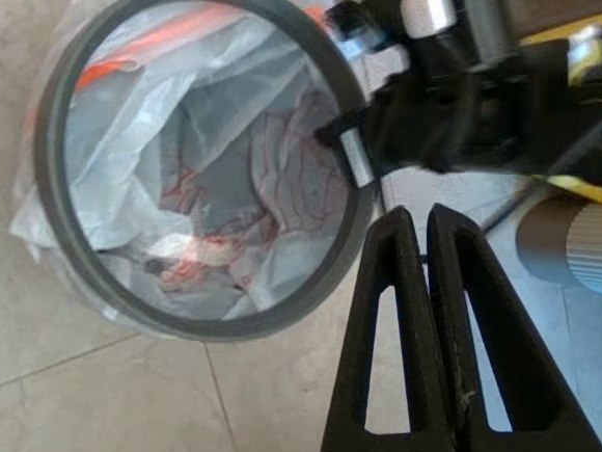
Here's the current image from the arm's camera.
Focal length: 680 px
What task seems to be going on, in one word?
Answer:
Bagging
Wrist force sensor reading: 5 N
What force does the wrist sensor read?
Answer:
5 N
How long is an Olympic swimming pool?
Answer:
50 metres
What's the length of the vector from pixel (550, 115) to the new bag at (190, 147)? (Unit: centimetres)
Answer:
Roughly 32.0 centimetres.
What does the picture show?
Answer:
A black gripper near a round grey rim with a whitish plastic bag inside it, on a tiled floor, with another dark robotic-looking device at the upper right.
